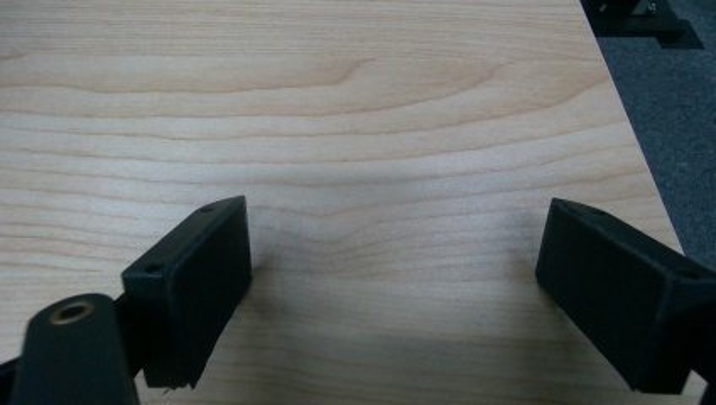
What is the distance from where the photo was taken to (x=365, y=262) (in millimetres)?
103

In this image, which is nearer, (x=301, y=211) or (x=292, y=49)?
(x=301, y=211)

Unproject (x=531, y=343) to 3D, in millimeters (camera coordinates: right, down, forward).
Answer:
(44, 36, 92)

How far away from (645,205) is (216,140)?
13.6 centimetres

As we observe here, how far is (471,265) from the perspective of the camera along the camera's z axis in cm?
10.2

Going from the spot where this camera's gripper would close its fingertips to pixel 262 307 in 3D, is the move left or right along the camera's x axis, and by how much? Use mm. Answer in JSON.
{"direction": "left", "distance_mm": 34}

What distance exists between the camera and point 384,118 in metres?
0.126

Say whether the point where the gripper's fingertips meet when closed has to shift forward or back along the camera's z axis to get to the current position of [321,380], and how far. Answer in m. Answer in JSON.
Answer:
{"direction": "back", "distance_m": 0.023}

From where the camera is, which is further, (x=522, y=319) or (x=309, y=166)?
(x=309, y=166)

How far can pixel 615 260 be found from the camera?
0.222 feet

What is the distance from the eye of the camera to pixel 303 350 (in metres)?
0.092

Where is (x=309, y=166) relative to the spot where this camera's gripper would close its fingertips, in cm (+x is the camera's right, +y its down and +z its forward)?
(-2.4, -1.8, 0.5)

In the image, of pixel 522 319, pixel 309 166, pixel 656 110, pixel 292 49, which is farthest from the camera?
pixel 656 110

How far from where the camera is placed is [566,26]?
0.485 ft

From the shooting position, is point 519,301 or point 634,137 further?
point 634,137

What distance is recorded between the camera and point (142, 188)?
0.376 feet

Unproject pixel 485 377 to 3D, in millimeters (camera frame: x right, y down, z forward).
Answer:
(31, 43, 89)

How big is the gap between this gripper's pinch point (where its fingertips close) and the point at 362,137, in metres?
0.031

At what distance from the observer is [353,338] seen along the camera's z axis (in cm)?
9.3

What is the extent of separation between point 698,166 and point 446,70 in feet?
3.444

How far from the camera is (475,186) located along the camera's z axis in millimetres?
114

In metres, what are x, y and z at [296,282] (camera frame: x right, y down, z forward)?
(-0.017, 0.022, 0.100)

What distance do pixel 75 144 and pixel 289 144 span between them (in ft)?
0.239

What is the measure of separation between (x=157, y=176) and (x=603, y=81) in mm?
159

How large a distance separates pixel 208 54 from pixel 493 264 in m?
0.128

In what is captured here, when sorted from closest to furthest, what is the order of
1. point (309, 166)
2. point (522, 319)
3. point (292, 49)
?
1. point (522, 319)
2. point (309, 166)
3. point (292, 49)
